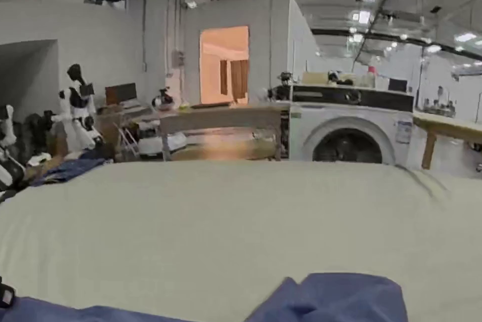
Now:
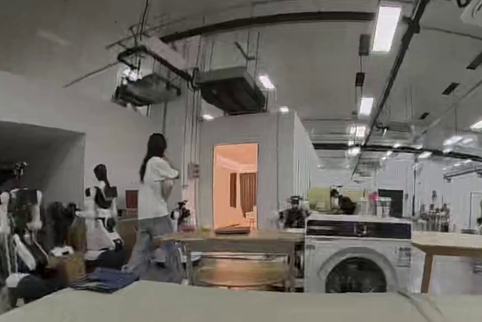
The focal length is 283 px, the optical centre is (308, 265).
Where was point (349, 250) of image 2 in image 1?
[340, 120]
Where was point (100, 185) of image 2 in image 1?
[75, 85]
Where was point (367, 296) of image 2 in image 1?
[359, 166]
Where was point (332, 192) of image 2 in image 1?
[330, 76]
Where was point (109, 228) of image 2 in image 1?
[88, 127]
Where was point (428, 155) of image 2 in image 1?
[437, 50]
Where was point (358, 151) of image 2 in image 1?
[360, 38]
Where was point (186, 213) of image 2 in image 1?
[168, 100]
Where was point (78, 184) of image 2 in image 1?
[53, 91]
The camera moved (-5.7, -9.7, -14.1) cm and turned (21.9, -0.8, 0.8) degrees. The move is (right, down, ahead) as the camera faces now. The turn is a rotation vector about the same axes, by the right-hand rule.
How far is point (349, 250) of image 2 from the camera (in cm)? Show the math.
In image 1: (340, 120)
Lens distortion: too large to triangulate
Depth ≈ 152.6 cm
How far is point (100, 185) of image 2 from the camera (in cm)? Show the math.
In image 1: (75, 85)
Lens distortion: too large to triangulate
Depth ≈ 313.4 cm
